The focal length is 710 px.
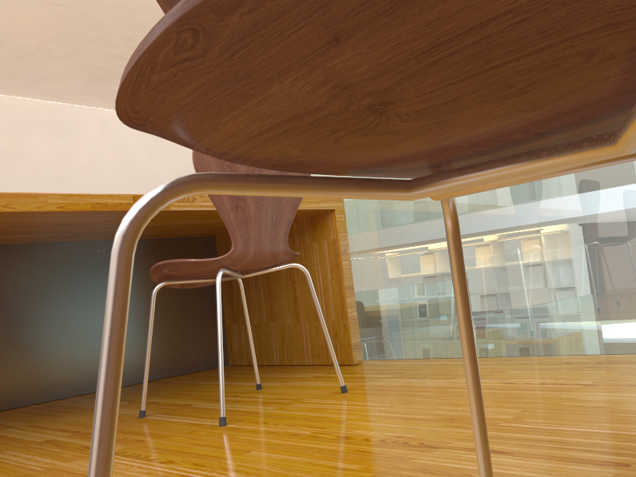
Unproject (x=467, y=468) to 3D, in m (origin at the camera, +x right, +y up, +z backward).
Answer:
(0.22, -0.34, -1.04)

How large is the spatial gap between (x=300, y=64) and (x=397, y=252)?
2280mm

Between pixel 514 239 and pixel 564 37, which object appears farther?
pixel 514 239

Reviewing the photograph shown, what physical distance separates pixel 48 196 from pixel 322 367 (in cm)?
117

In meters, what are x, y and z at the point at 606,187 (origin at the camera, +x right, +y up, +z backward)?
(0.83, 0.15, -2.04)

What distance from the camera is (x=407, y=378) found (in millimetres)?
2038

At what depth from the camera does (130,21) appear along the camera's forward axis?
22.0 ft

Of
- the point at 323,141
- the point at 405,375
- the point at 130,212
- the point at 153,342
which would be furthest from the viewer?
the point at 153,342

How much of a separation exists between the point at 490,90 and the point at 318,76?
2.6 inches

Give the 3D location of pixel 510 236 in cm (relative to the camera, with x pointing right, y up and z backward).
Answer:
(60, 0, -223)

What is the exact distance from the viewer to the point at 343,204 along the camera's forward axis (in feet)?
8.42

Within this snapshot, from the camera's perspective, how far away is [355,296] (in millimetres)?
2549

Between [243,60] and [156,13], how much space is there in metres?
6.83

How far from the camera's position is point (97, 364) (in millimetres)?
2597

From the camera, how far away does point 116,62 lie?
761 centimetres

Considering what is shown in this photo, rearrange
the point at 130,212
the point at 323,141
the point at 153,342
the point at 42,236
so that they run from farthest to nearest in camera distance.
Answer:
the point at 153,342 → the point at 42,236 → the point at 130,212 → the point at 323,141

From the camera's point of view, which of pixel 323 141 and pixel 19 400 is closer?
pixel 323 141

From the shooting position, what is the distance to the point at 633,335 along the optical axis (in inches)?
78.7

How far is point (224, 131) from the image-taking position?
0.31 m

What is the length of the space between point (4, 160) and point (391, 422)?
7.65 m

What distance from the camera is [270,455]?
49.8 inches

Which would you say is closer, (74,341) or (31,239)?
(31,239)

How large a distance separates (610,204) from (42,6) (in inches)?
222
